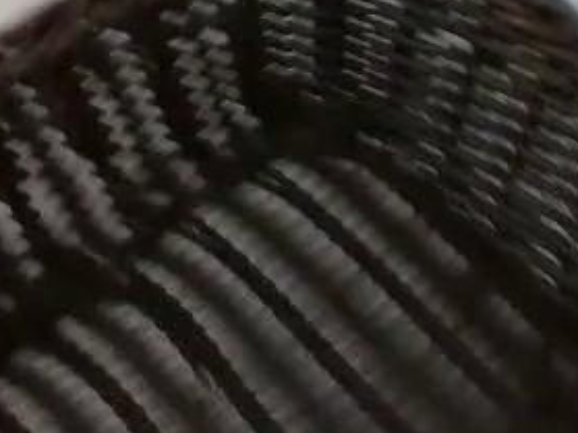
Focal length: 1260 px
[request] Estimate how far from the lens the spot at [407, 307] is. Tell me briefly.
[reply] Looks like 45.3 cm.
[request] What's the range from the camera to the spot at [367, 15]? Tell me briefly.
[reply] Maybe 46.2 cm.
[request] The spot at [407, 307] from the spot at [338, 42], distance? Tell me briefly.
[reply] Estimated: 10.3 cm.
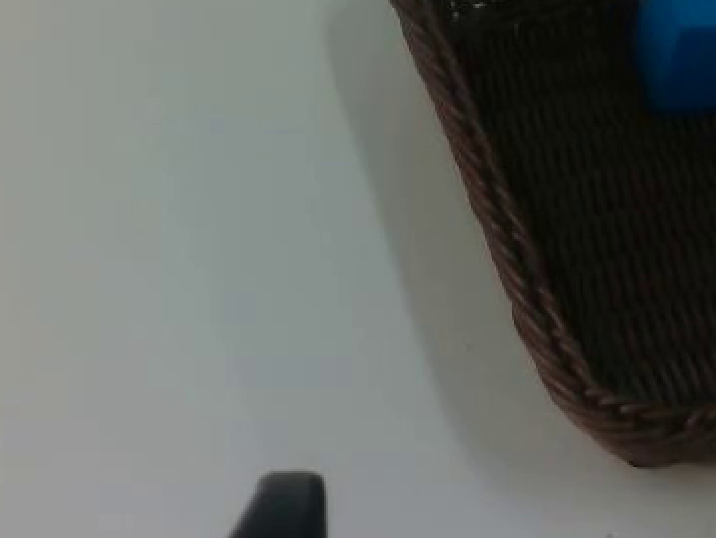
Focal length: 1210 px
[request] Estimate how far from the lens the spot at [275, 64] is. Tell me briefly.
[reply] Looks like 57.9 cm.
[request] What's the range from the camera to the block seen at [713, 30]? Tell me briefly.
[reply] Maybe 49.6 cm.
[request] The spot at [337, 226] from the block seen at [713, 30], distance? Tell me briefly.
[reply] Estimated: 17.5 cm.
